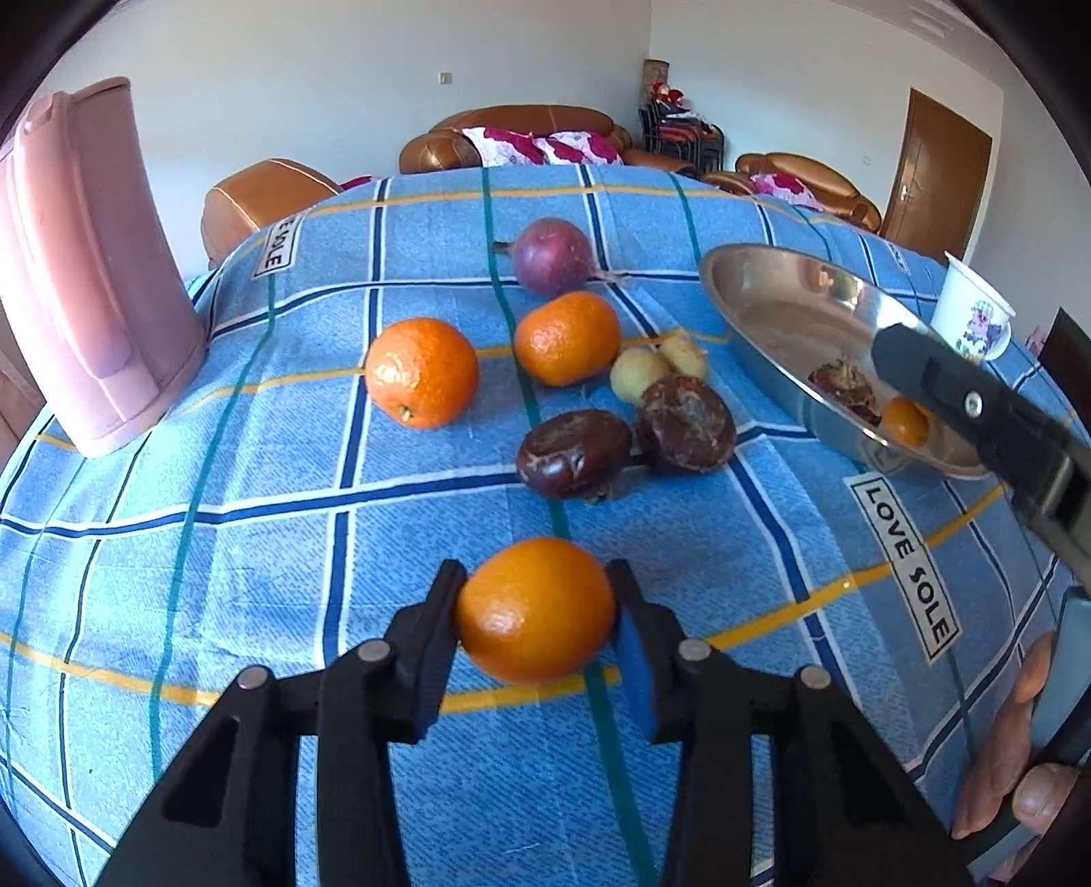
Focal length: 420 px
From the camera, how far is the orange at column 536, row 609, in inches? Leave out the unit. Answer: 3.5
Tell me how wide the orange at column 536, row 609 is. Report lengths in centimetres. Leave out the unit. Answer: 3.9
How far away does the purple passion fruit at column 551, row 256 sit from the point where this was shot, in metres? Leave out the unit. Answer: 0.217
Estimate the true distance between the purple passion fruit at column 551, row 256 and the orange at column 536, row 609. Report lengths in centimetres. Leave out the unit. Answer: 19.9
